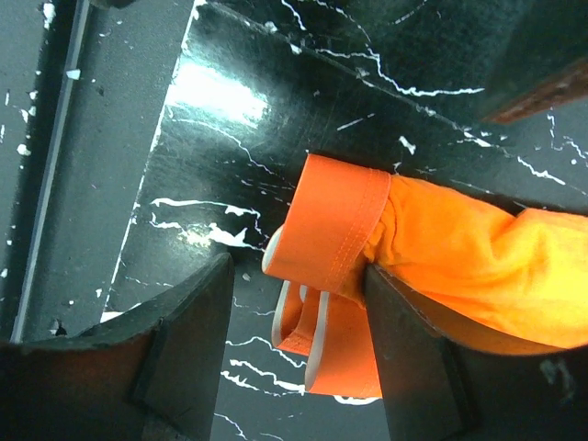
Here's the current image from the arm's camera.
<question>What's the depth of the spot at pixel (104, 23) in this frame?
Options: 13.1cm | 7.1cm</question>
<answer>13.1cm</answer>
<question>What's the camera's distance to the spot at pixel (119, 389)?
Options: 6.0cm | 12.8cm</question>
<answer>6.0cm</answer>
<question>Give the depth of the spot at pixel (212, 210) relative to the camera.
Options: 14.7cm | 8.2cm</question>
<answer>14.7cm</answer>
<question>Estimate depth: the spot at pixel (132, 266).
Options: 15.5cm | 23.8cm | 10.1cm | 6.5cm</question>
<answer>15.5cm</answer>
<question>Which lies at a shorter distance from the camera: the spot at pixel (430, 148) or the spot at pixel (530, 346)?
Options: the spot at pixel (430, 148) | the spot at pixel (530, 346)</question>
<answer>the spot at pixel (530, 346)</answer>
